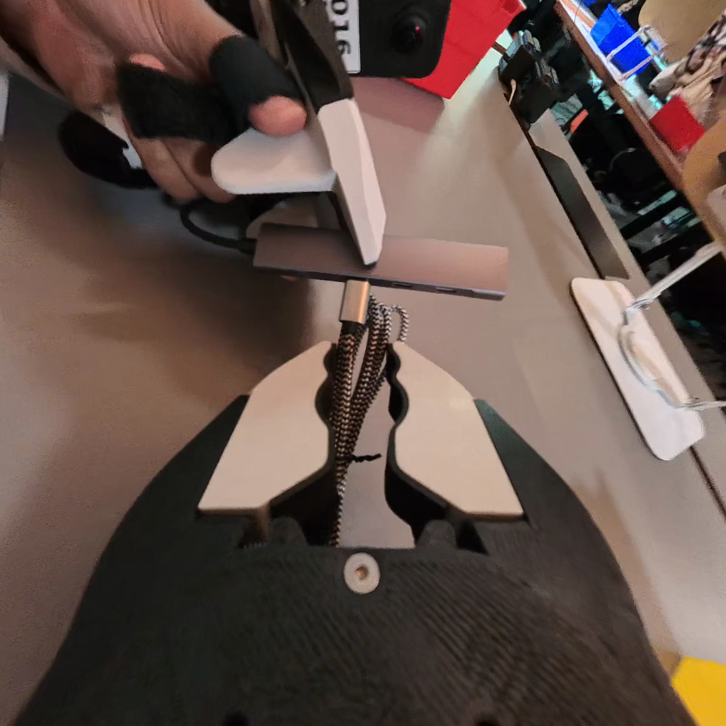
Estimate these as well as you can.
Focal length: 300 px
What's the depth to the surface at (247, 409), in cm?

9.0 centimeters

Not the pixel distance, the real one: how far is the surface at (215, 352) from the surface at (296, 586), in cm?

13.4 centimeters

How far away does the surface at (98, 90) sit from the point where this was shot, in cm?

13.6 centimeters

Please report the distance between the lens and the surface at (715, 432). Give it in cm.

42.0 centimeters

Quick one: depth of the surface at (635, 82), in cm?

168.2 centimeters

